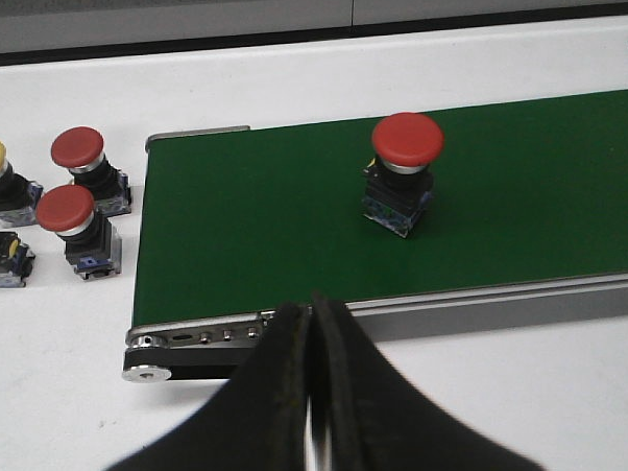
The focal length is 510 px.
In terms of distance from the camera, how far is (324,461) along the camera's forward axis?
0.097m

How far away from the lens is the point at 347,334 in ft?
0.308

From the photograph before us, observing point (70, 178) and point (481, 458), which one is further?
point (70, 178)

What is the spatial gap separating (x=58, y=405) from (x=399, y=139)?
0.928 ft

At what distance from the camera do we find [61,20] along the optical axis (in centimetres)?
50.4

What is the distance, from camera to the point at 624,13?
55.5 centimetres

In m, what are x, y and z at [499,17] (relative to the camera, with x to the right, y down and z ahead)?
(0.199, -0.234, 0.553)

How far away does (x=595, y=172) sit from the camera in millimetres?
356

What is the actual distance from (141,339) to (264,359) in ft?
0.781

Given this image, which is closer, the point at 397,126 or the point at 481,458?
the point at 481,458

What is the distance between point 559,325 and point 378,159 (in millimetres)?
189

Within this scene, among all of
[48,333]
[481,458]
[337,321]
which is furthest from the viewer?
[48,333]

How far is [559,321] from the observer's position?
374 millimetres

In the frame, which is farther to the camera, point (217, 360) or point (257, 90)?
point (257, 90)

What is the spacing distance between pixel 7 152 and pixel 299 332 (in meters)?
0.476

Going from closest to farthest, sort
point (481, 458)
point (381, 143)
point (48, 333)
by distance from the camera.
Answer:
point (481, 458) → point (381, 143) → point (48, 333)

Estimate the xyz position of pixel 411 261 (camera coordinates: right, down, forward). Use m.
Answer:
(0.061, 0.016, 0.323)

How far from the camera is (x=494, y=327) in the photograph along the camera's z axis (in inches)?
14.66

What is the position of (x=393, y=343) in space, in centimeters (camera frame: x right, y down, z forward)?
(5.7, 7.6, 36.9)

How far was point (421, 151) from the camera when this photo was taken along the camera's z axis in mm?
280

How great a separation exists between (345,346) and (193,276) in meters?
0.246

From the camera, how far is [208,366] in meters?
0.305

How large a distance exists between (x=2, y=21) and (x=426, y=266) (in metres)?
0.475
